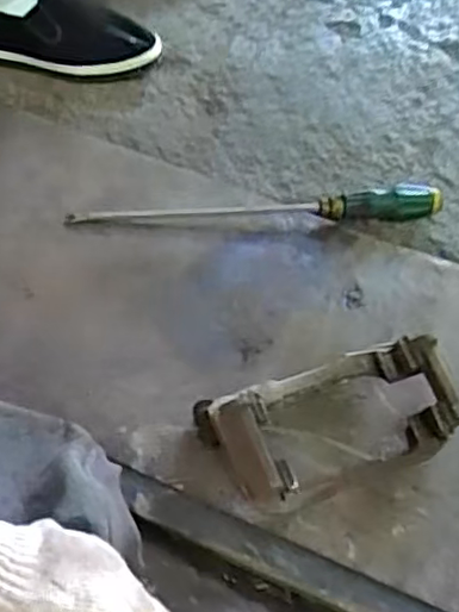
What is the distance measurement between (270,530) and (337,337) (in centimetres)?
20.2

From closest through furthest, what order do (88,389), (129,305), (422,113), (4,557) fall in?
1. (4,557)
2. (88,389)
3. (129,305)
4. (422,113)

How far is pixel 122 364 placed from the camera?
2.086ft

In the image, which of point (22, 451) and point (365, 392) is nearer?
point (22, 451)

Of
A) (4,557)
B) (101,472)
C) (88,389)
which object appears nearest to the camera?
(4,557)

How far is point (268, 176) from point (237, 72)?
190 millimetres

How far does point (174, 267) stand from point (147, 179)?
0.14 meters

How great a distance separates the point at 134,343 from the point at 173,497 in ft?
0.50

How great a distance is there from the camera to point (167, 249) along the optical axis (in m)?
0.75

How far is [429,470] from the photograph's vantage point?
1.938ft

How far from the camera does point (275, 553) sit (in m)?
0.54

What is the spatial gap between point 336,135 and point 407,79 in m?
0.15

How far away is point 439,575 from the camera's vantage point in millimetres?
534

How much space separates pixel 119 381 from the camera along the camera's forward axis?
0.62 metres

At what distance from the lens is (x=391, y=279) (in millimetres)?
737

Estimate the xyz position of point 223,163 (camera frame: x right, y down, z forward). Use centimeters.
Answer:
(-0.8, -15.7, 84.3)

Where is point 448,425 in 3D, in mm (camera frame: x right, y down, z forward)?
(166, 92, 566)

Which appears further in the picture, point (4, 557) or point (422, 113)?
point (422, 113)

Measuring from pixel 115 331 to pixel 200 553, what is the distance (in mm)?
217

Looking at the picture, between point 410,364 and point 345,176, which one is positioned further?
point 345,176

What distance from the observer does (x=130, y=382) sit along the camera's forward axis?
0.63 metres

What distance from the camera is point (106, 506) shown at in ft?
1.49

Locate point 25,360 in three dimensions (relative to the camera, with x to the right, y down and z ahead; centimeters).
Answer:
(-17.9, 4.7, 63.0)
